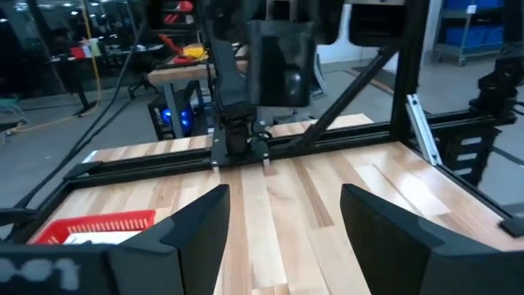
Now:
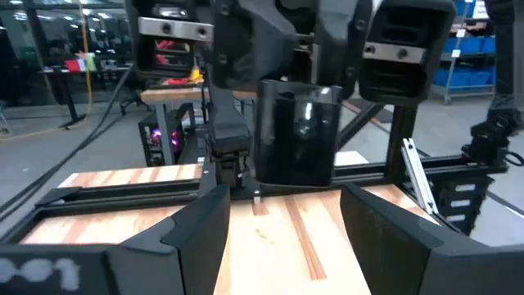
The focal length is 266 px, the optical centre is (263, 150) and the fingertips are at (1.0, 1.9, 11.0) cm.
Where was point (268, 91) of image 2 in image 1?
[252, 30]
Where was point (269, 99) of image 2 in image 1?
[255, 38]
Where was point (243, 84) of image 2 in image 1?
[237, 33]
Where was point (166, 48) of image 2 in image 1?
[172, 10]
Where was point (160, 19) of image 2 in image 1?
out of view
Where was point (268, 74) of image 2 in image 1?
[253, 15]
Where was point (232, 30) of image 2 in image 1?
out of view
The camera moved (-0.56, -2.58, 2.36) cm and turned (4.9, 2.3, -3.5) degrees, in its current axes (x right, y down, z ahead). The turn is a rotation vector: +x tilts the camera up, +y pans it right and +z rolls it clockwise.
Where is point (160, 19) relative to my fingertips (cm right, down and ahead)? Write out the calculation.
Same point in image 1: out of view, so can't triangulate
Depth ≈ 15.2 cm
Right of the camera = (x - centre x) · depth / focal length = (160 - 263) · 15.2 / 266 = -5.9 cm
Down from the camera = (y - centre y) · depth / focal length = (19 - 150) · 15.2 / 266 = -7.5 cm
From the fingertips = (right, down, depth) - fingertips = (-5.9, -7.5, 15.2) - (1.0, 1.9, 11.0) = (-6.9, -9.4, 4.2) cm
Between the fingers? no
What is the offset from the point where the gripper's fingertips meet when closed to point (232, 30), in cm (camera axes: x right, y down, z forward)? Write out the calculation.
Same point in image 1: out of view, so can't triangulate
Depth ≈ 14.2 cm
Right of the camera = (x - centre x) · depth / focal length = (232 - 263) · 14.2 / 266 = -1.7 cm
Down from the camera = (y - centre y) · depth / focal length = (30 - 150) · 14.2 / 266 = -6.4 cm
From the fingertips = (right, down, depth) - fingertips = (-1.7, -6.4, 14.2) - (1.0, 1.9, 11.0) = (-2.7, -8.3, 3.2) cm
Between the fingers? no
